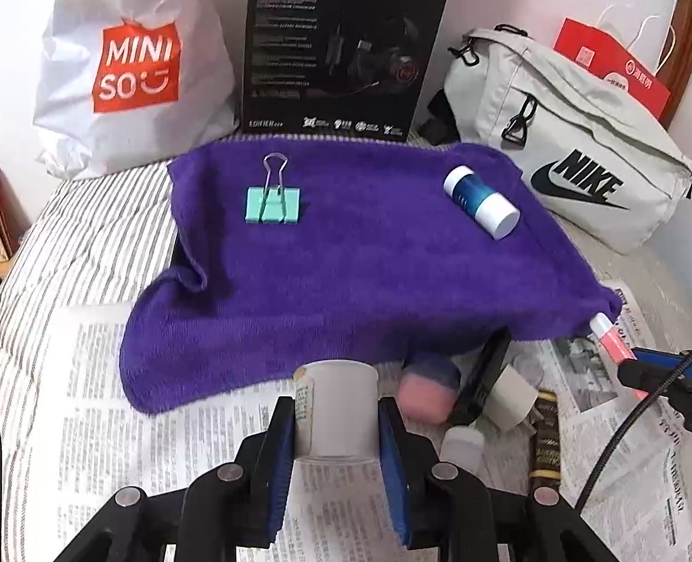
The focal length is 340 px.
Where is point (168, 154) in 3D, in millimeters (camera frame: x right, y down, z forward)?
(-190, -143, 319)

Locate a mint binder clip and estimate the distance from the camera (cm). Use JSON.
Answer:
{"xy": [274, 201], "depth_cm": 26.4}

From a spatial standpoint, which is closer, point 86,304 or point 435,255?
point 86,304

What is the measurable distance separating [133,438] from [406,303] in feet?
0.630

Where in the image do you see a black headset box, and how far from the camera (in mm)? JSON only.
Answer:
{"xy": [341, 45], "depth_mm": 314}

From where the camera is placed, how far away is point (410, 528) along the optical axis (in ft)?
0.187

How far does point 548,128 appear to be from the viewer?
319 millimetres

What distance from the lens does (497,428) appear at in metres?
0.184

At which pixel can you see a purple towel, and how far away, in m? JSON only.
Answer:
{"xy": [369, 257], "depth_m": 0.257}

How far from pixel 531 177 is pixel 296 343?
351 millimetres

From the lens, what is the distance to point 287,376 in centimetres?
18.5

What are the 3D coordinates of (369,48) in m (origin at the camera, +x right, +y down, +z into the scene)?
(0.028, -0.263, 0.320)

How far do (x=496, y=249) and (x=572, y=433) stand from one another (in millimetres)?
174

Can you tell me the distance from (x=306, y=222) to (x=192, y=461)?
7.67 inches

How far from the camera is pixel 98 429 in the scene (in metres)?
0.141

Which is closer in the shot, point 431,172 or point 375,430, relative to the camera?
point 375,430

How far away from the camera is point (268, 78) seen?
1.085 ft

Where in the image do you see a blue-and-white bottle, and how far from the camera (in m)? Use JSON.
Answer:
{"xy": [480, 201], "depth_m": 0.297}

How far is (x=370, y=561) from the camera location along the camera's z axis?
122 mm

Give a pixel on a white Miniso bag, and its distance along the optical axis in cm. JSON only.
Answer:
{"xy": [129, 62], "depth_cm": 21.1}

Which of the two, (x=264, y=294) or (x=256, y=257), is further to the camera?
(x=256, y=257)

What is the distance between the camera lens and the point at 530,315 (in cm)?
20.6

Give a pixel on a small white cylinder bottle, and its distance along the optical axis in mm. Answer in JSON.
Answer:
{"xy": [341, 396], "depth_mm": 100}
